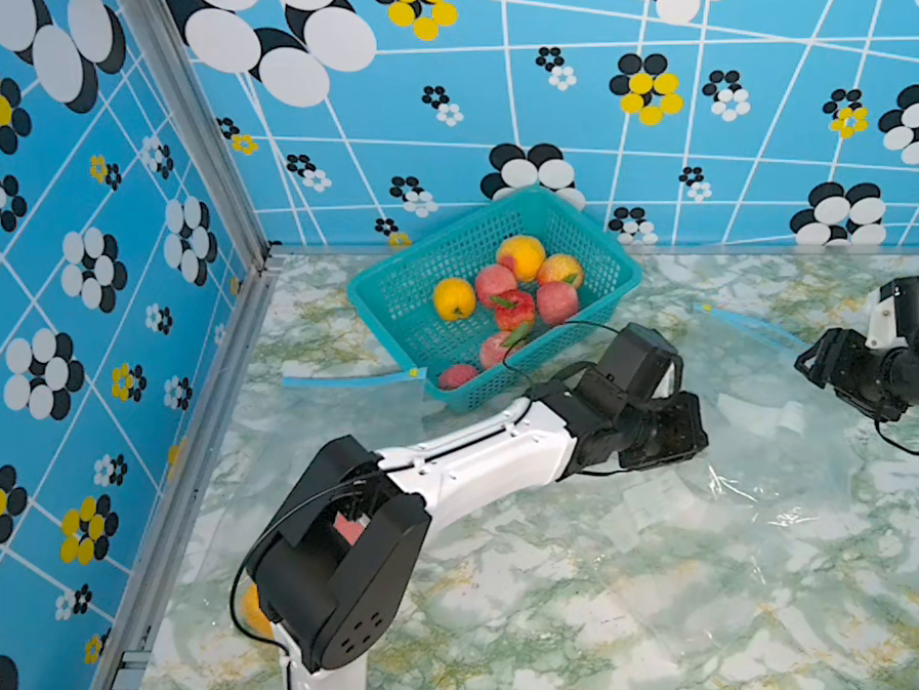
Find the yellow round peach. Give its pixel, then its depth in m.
(455, 297), 1.102 m
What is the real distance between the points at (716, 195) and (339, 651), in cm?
90.7
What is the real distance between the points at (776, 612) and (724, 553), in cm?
8.5
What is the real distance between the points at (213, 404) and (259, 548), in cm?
67.2
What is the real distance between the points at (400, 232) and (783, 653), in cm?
83.7
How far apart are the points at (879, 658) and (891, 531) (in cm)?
15.7
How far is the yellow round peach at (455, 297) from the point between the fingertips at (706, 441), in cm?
43.3
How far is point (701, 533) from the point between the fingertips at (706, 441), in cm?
12.7
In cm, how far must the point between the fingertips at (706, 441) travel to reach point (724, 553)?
14.5
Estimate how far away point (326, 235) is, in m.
1.26
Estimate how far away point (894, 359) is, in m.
0.75
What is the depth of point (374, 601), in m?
0.48
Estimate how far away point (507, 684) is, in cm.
81.9
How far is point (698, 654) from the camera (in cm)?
83.7
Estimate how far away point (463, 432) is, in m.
0.58
